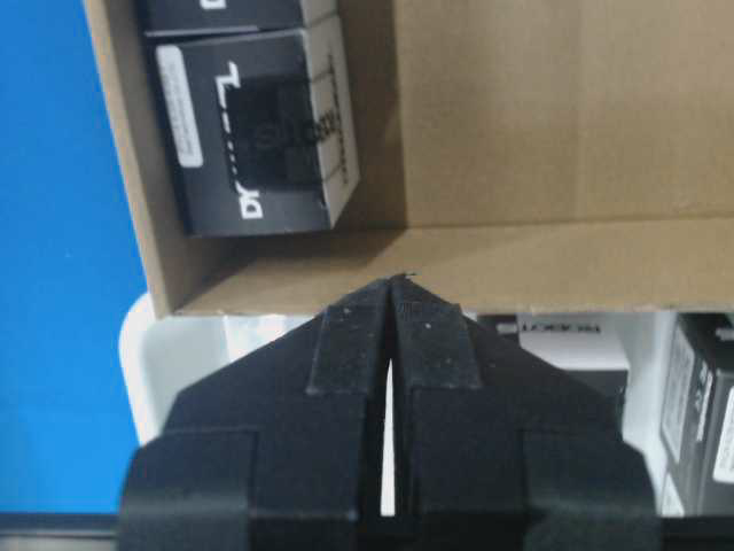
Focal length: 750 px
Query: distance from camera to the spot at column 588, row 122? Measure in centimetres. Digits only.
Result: 25.4
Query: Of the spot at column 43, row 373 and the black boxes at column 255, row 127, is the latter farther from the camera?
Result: No.
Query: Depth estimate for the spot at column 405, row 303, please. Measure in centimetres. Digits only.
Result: 13.3
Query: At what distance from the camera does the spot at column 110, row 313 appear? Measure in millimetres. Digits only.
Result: 316
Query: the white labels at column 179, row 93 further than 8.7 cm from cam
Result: Yes.
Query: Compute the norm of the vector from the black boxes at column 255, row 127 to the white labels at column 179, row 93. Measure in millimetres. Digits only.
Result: 24
